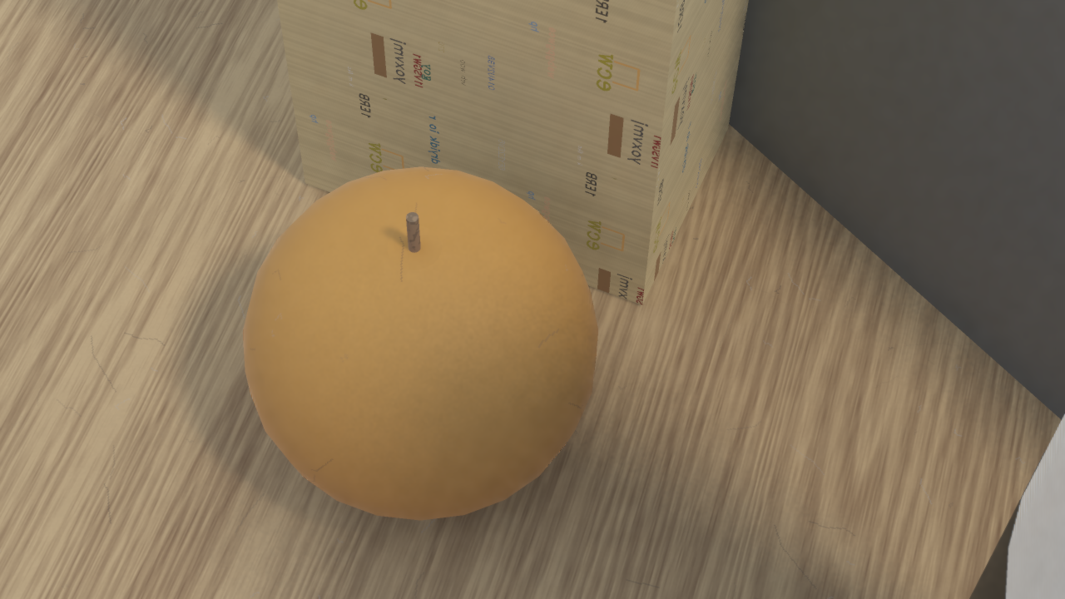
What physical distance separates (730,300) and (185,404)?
13.4 cm

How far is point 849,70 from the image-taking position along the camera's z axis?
0.41m

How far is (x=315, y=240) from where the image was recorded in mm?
361

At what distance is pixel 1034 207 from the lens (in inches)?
14.99

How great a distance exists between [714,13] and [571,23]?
0.04m

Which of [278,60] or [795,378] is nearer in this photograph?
[795,378]

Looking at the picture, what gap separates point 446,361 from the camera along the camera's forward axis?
346 mm

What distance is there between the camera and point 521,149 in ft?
1.32

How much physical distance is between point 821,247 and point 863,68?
5.6 cm

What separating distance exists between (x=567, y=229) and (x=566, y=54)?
0.06m

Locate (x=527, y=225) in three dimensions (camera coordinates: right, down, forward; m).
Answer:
(-0.001, -0.015, 0.367)

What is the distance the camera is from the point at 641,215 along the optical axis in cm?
40.2

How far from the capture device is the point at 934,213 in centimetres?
41.2

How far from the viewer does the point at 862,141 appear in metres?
0.42

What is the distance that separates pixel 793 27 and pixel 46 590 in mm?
214

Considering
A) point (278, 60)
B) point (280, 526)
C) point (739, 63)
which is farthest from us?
point (278, 60)

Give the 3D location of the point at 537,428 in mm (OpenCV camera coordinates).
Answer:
(1, 26, 360)

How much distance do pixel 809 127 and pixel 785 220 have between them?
0.03m

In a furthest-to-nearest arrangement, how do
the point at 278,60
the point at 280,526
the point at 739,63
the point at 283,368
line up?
the point at 278,60
the point at 739,63
the point at 280,526
the point at 283,368

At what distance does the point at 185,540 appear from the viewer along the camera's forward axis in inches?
15.54

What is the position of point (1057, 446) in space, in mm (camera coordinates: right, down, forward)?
(62, 17, 207)

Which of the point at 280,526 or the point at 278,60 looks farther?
the point at 278,60
